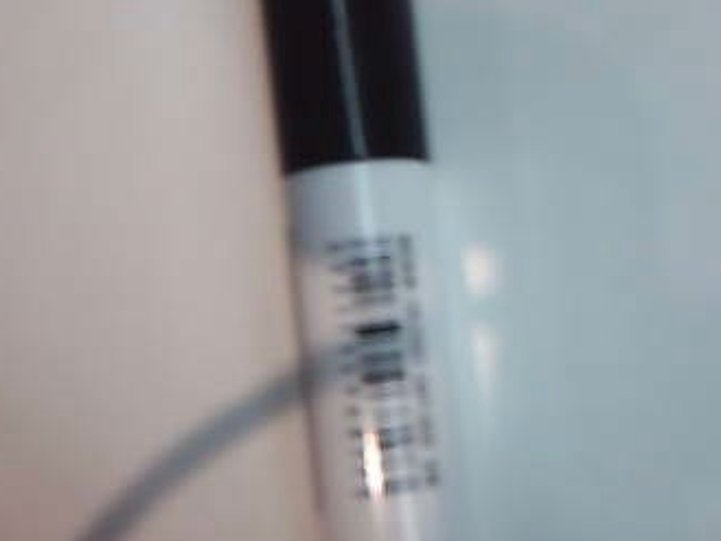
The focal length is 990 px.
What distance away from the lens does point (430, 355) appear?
0.295 ft

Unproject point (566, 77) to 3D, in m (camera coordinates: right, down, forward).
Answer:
(0.020, -0.019, 0.098)

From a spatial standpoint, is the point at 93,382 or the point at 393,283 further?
the point at 93,382

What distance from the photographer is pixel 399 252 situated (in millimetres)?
91

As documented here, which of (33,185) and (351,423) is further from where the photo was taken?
(33,185)

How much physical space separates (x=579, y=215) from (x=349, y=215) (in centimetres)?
2.4

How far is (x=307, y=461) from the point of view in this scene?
107 millimetres

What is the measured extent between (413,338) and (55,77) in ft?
0.176

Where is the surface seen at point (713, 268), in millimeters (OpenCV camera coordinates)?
(34, 0, 93)

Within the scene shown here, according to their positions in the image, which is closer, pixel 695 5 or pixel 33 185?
pixel 695 5

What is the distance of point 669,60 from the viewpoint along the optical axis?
0.095 metres

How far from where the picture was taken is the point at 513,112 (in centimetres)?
10.0

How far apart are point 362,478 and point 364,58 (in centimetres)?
3.8

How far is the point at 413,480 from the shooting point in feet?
0.286

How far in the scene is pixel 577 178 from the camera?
0.098 metres

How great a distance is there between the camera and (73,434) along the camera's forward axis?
0.115 m

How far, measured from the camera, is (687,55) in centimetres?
9.4

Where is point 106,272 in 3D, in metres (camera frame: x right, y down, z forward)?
(-0.027, 0.000, 0.115)
